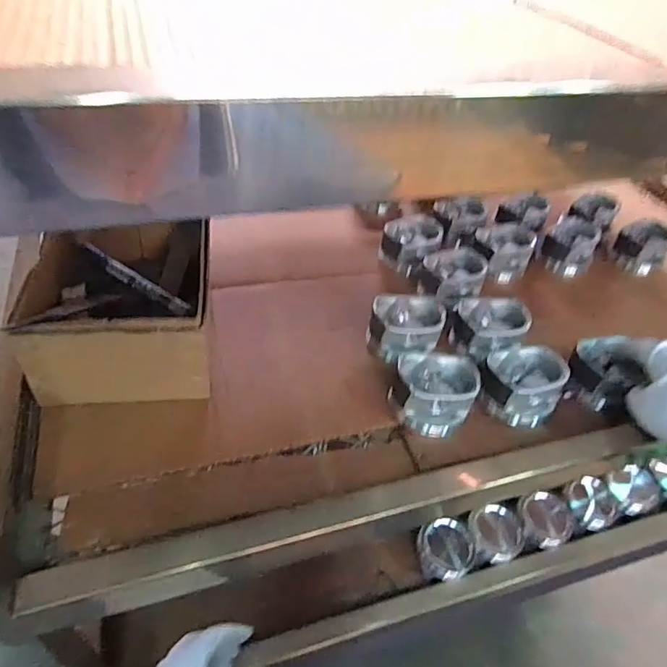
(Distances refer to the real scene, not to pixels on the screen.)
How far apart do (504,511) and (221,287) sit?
19.04 inches

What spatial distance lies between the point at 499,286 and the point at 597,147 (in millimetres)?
874

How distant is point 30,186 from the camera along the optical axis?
1.336 ft

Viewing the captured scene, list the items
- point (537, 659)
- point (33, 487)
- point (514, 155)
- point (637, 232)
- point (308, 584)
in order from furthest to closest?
point (514, 155) > point (537, 659) > point (637, 232) > point (308, 584) > point (33, 487)

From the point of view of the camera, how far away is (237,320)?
1.815ft

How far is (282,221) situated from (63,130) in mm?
317

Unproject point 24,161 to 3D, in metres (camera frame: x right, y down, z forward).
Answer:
(-0.242, -0.134, 0.396)

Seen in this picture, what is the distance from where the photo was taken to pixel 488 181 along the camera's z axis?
1473 mm

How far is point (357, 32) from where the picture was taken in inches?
30.15

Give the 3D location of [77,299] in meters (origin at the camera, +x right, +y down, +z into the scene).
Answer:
(-0.250, -0.033, 0.492)

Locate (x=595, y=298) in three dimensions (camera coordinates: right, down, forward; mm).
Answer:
(346, -46, 670)

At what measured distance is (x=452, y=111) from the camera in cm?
143.6

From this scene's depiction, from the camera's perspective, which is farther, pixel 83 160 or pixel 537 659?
pixel 537 659

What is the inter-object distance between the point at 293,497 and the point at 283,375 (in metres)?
0.13

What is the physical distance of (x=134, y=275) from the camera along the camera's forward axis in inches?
19.43

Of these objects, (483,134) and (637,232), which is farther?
(483,134)

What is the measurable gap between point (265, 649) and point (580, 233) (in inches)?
25.92

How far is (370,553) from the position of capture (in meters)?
0.68

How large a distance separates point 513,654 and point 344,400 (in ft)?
3.04

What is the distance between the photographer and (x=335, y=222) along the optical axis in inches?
28.42

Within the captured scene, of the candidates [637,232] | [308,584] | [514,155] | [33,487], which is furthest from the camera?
[514,155]

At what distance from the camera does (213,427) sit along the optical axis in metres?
0.46

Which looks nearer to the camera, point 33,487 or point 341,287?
point 33,487
